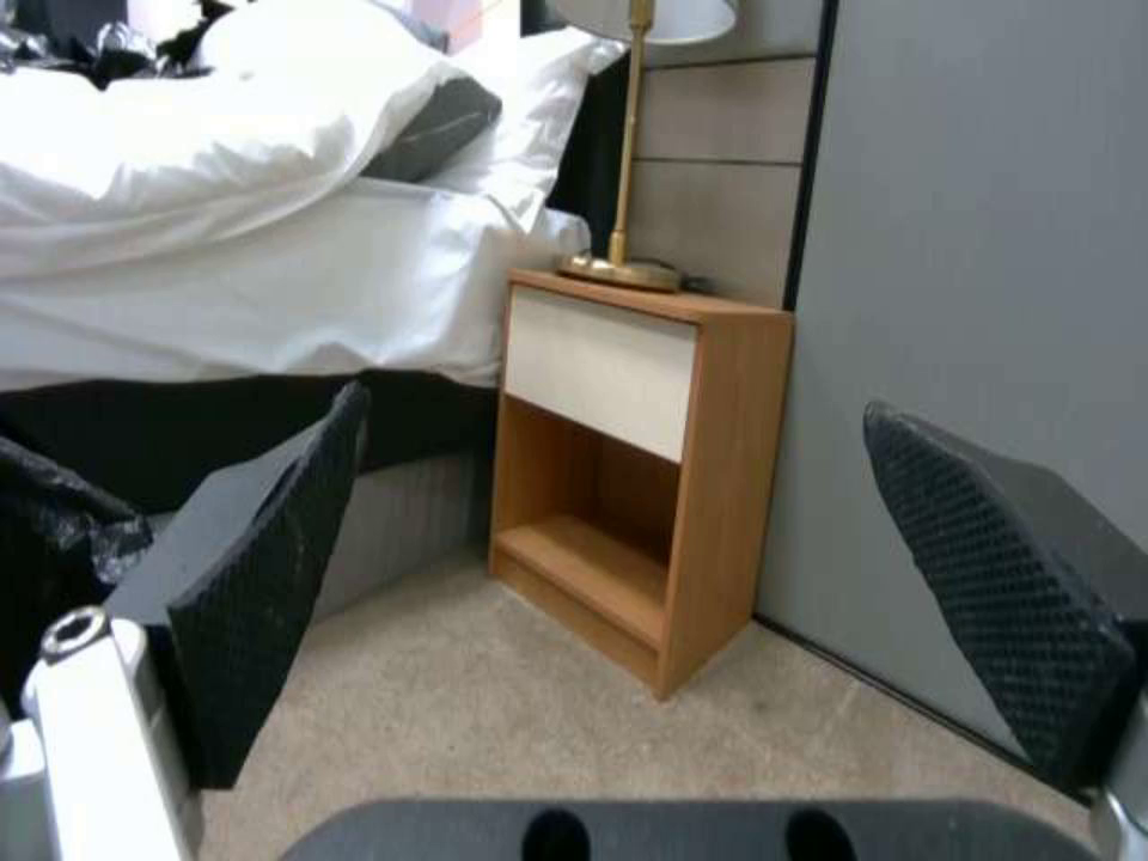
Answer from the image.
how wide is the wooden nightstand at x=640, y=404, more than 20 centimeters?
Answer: Yes
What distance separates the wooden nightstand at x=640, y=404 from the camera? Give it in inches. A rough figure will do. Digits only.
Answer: 32
